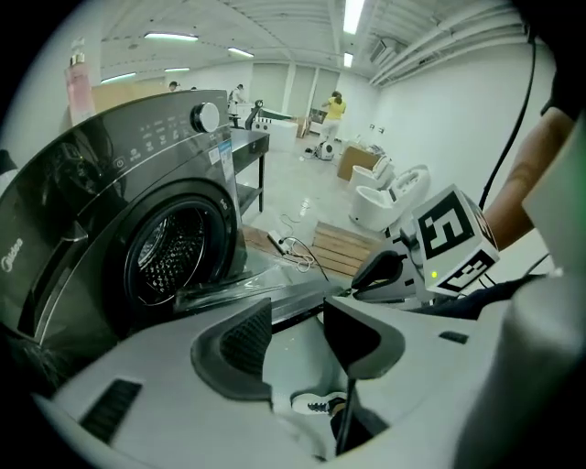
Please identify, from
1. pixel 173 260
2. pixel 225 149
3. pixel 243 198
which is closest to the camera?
pixel 225 149

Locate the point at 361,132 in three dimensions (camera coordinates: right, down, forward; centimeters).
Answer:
(225.3, -336.6, 378.3)

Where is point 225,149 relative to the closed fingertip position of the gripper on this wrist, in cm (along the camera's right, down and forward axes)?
(-19.6, -27.9, 21.3)

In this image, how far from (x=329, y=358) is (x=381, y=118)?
196.29 inches

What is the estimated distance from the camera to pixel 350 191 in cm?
223.7

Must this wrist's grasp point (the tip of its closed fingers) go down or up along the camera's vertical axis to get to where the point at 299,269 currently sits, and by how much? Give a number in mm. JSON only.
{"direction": "down", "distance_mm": 198}

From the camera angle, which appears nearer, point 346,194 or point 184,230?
point 184,230

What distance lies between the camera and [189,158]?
0.221 m

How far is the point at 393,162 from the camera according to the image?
1819 millimetres

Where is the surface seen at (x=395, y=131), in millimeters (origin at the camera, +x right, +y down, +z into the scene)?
(2136, -2138, 2142)

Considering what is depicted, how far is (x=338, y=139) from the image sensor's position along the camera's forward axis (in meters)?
4.205

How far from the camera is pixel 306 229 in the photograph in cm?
149.0

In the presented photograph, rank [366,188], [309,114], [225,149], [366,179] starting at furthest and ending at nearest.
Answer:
[309,114] → [366,179] → [366,188] → [225,149]

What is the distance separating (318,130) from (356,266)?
5461mm

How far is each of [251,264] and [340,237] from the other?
931 mm

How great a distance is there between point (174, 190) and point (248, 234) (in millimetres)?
790

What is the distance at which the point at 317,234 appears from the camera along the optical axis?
1.359 m

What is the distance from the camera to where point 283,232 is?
1410 millimetres

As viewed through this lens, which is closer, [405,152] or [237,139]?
[237,139]

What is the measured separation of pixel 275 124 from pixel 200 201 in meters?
3.233

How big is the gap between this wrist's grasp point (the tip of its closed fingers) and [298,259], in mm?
842

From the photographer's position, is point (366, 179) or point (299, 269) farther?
point (366, 179)

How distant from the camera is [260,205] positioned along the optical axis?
1.482 m

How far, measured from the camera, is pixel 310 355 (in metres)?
0.571

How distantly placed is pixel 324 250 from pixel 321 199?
0.992 meters

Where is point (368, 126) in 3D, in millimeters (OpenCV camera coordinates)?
(2456, -3490, 3582)

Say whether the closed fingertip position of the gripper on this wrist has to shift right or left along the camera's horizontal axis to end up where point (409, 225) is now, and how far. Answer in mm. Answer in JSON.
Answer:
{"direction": "right", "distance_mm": 128}
